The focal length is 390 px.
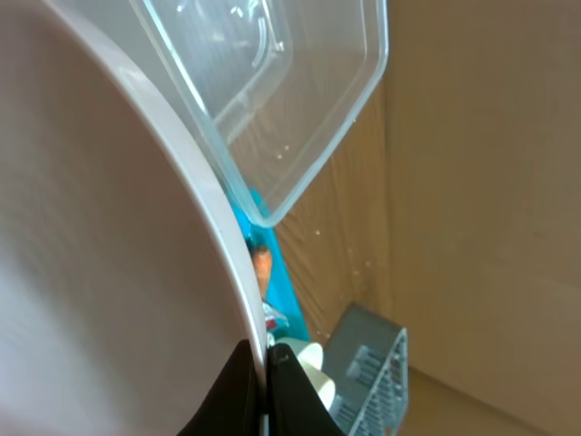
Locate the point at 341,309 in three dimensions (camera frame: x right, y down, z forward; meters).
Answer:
(0.092, 0.166, 0.721)

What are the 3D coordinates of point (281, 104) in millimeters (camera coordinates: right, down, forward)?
(-10, -113, 395)

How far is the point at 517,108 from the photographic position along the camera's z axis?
51.1 centimetres

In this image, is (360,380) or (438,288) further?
(438,288)

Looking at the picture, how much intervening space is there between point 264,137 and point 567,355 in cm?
79.8

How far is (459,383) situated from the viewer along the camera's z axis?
118.0 centimetres

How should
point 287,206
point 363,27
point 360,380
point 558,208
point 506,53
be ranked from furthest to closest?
point 360,380 → point 558,208 → point 506,53 → point 363,27 → point 287,206

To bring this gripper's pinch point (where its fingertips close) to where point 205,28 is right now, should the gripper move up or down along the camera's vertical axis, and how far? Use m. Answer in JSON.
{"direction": "up", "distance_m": 0.174}

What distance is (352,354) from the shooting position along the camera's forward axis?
69.6 centimetres

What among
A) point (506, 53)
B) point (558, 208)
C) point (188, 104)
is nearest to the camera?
point (188, 104)

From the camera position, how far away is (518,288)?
0.745 meters

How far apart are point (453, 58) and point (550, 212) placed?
27.2 centimetres

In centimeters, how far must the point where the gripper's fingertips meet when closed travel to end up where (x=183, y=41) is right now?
24.7

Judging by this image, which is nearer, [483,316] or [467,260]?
[467,260]

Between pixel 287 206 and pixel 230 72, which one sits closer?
pixel 287 206

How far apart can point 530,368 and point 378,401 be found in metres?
0.349

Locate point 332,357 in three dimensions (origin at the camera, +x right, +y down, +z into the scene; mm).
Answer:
(73, 247, 699)

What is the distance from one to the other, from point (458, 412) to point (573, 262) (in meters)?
0.767

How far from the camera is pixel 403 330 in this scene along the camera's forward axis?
0.713m

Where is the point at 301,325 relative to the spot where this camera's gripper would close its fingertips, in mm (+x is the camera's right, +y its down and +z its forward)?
(23, 115, 455)

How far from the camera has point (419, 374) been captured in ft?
4.218

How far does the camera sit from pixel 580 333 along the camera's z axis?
0.745 m

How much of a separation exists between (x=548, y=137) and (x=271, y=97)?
371 millimetres

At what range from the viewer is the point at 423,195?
2.320 feet

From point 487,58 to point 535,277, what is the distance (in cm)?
41.1

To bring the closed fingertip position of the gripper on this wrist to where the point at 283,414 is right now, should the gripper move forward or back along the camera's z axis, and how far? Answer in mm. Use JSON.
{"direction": "back", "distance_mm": 34}

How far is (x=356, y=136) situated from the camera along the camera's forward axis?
564 mm
